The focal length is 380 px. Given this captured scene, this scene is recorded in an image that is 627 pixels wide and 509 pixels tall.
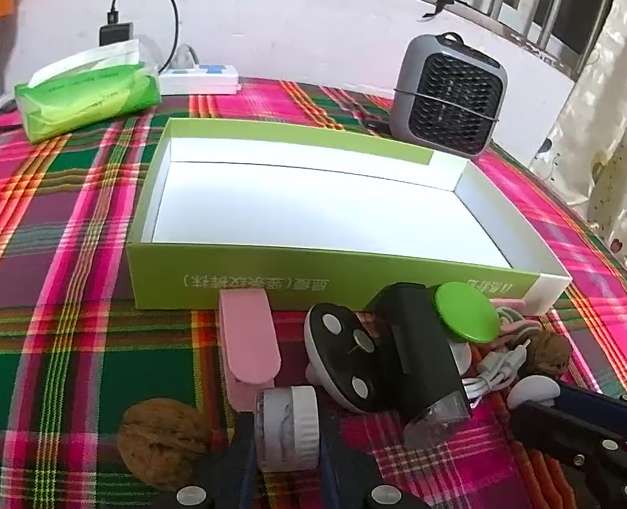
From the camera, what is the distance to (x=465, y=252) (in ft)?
0.802

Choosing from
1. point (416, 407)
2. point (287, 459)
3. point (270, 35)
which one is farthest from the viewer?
point (270, 35)

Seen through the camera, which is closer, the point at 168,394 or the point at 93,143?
the point at 168,394

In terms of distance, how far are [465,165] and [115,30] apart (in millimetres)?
404

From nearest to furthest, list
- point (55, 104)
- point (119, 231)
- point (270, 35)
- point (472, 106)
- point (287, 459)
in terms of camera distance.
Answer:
1. point (287, 459)
2. point (119, 231)
3. point (55, 104)
4. point (472, 106)
5. point (270, 35)

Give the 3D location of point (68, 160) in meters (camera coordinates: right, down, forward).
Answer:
(-0.185, -0.082, 0.242)

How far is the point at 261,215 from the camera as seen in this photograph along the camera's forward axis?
0.719 feet

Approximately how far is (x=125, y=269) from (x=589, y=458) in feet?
0.705

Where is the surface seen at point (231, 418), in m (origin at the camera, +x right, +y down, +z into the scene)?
(-0.029, 0.058, 0.121)

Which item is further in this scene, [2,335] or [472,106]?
[472,106]

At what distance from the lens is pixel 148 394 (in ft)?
0.395

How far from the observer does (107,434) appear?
10.4cm

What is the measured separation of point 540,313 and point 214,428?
0.207 m

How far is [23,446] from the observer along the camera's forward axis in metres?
0.090

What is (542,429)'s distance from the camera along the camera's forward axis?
118 millimetres

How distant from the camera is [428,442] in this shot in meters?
0.123

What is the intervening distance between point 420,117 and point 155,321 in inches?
13.02

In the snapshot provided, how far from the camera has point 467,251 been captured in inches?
9.70

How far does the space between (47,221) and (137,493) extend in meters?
0.170

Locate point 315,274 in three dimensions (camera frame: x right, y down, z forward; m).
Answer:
(0.001, 0.008, 0.152)

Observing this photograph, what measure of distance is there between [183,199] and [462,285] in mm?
163

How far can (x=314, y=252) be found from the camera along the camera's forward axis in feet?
0.473

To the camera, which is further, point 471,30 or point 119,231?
point 471,30
